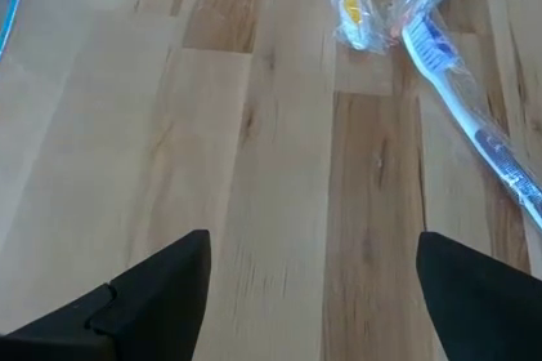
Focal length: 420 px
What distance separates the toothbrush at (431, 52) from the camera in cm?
20.1 centimetres.

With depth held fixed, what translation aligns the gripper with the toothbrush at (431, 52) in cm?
6.2 centimetres right, 4.7 centimetres up.

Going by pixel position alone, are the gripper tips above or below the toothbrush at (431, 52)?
Below.

